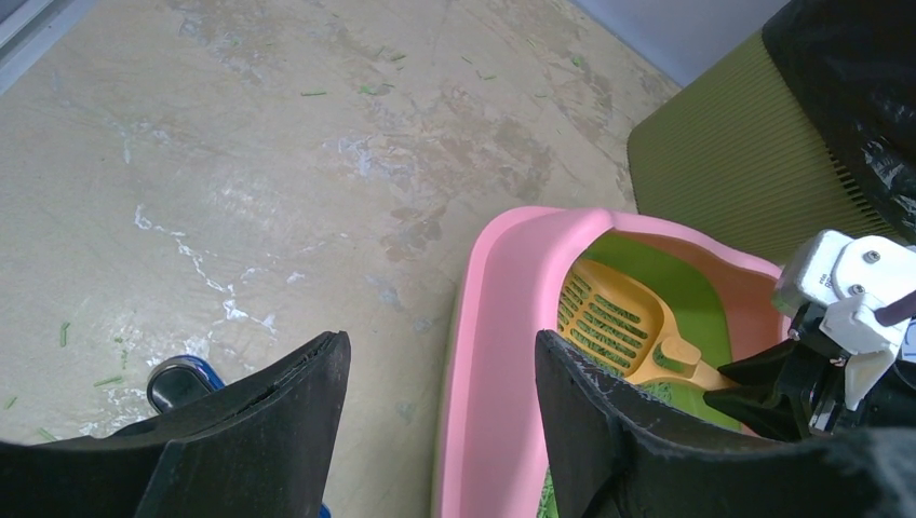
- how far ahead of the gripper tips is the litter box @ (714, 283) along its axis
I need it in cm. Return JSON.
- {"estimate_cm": 16.2}
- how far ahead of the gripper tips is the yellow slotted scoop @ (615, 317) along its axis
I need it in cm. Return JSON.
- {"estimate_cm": 15.0}
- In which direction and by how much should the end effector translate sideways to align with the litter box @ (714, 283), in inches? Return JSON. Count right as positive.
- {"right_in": 8.4}
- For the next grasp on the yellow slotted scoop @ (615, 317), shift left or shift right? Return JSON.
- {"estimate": "right"}
